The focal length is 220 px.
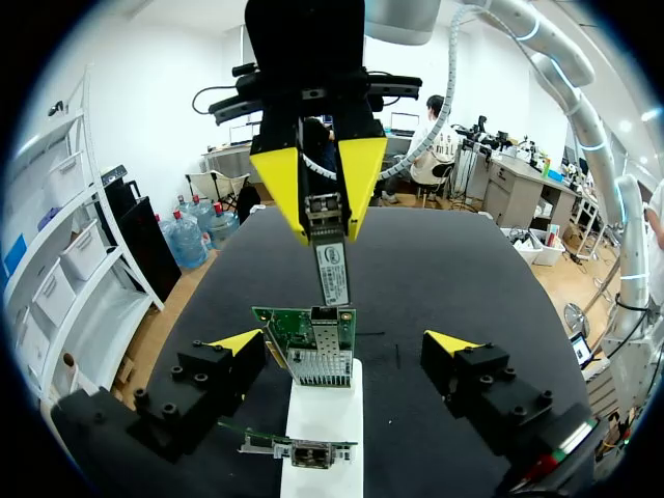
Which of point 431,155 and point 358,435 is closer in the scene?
point 358,435

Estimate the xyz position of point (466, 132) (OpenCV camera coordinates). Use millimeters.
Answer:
(1280, -1253, 1732)

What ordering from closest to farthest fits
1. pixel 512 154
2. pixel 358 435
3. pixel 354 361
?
pixel 358 435 → pixel 354 361 → pixel 512 154

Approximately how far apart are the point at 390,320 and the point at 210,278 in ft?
1.085

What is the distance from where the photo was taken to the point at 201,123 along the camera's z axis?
6.057ft

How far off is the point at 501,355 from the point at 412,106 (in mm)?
2968

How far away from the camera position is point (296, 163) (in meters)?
0.114

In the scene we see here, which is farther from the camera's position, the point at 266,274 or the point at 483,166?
the point at 483,166

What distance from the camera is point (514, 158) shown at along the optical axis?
5.905 ft

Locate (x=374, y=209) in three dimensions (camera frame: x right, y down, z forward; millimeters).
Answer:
(83, -116, 558)

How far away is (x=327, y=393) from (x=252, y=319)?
6.25 inches

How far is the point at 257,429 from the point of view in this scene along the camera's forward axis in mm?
169

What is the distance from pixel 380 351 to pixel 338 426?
0.366 ft

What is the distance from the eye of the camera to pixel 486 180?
5.483 ft

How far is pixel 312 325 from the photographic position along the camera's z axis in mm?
129

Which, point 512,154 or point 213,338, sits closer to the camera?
point 213,338

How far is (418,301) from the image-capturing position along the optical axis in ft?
1.044

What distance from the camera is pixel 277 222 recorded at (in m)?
0.518

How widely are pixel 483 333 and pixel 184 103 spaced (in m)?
2.828

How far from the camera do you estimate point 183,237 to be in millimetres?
1330

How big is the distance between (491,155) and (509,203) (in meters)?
0.485

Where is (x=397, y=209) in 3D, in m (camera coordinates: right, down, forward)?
(0.147, -0.118, 0.559)

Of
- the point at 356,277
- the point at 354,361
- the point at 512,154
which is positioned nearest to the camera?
the point at 354,361
